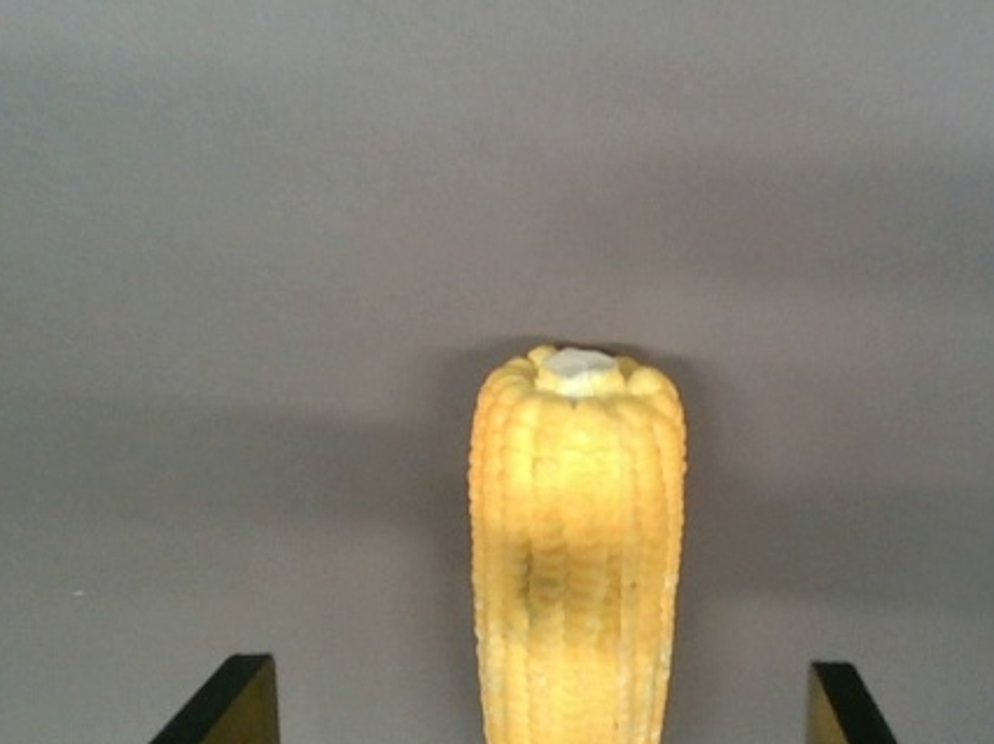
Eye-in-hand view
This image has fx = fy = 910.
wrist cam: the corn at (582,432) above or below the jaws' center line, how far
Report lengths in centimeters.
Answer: 4.0 up
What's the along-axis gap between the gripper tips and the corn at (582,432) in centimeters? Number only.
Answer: 3.2
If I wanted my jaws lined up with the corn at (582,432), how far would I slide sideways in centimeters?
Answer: 0.5 to the right
